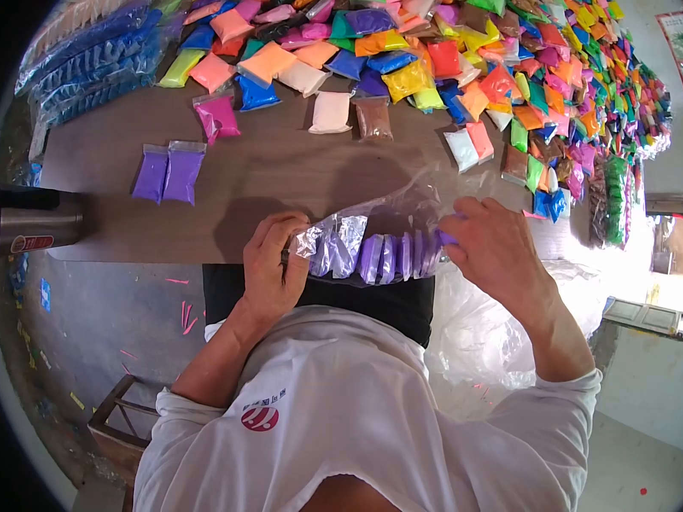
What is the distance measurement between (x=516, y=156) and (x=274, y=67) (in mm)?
417

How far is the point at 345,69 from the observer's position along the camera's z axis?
29.0 cm

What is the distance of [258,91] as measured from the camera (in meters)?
0.267

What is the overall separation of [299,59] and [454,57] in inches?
8.83

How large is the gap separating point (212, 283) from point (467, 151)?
452mm

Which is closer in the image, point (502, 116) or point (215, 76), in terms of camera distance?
point (215, 76)

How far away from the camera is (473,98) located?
313 mm

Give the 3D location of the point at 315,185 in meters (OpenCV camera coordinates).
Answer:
(-0.034, -0.088, 0.318)

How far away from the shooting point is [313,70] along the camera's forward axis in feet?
0.931

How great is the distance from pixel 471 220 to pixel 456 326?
317 millimetres

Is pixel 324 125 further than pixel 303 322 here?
No

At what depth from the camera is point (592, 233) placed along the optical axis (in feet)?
1.553

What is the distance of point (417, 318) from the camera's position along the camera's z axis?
43.3 centimetres

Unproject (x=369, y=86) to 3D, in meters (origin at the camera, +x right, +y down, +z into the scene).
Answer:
(0.033, -0.235, 0.308)

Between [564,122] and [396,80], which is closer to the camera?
[396,80]

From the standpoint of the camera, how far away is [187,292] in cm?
88.2

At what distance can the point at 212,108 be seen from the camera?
261 mm

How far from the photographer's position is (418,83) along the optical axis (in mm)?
297

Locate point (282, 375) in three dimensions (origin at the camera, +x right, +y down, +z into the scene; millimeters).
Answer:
(-76, 146, 294)

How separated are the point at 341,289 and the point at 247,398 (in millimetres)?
221

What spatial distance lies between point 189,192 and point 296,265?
16.5cm

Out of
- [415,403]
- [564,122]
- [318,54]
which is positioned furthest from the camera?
[564,122]

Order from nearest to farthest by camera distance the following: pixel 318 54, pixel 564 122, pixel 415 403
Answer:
pixel 415 403 → pixel 318 54 → pixel 564 122
